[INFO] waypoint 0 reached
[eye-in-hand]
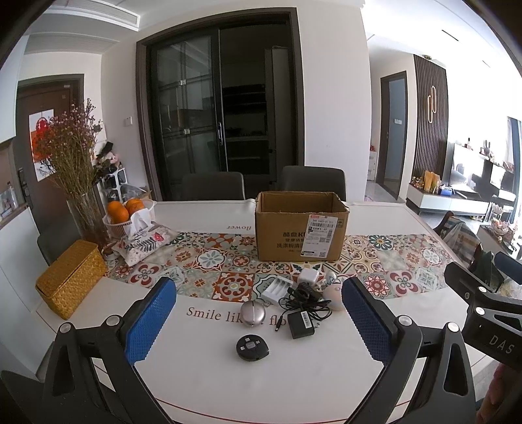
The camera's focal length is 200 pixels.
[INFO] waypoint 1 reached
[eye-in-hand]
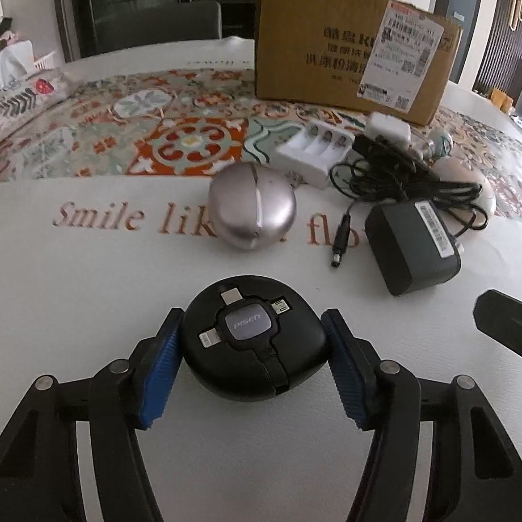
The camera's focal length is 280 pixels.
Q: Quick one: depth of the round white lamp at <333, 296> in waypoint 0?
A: Approx. 0.393 meters
